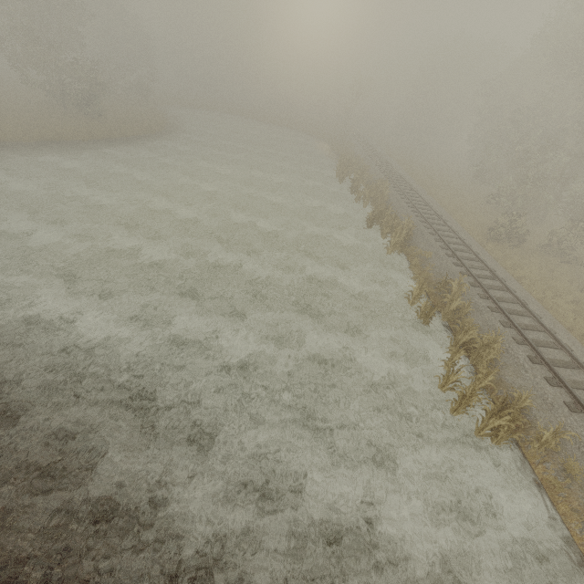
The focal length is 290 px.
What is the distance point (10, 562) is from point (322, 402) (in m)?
7.60

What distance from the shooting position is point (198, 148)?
3105 cm

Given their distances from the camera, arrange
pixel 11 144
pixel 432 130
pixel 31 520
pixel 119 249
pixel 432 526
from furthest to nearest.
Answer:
1. pixel 432 130
2. pixel 11 144
3. pixel 119 249
4. pixel 432 526
5. pixel 31 520

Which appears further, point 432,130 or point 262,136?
point 432,130

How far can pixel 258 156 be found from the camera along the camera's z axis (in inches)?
1275

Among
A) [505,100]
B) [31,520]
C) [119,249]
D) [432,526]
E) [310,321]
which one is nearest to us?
[31,520]

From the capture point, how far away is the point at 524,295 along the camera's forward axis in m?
15.5

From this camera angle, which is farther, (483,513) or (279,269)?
(279,269)

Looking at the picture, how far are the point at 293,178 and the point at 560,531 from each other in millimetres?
27600

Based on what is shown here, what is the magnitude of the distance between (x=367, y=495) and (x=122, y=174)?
25020 mm

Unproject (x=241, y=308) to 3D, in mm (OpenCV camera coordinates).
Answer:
(-2152, 717, 12406)

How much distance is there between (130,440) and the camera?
7.60 meters

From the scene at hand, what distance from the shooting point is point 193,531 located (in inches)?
251

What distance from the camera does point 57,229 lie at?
49.0 feet

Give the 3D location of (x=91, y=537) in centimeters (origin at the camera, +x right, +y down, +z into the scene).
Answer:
(-412, 506, 601)

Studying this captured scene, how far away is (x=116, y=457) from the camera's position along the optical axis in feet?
23.7

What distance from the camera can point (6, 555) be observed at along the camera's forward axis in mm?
5613

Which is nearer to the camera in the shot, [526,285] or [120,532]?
[120,532]
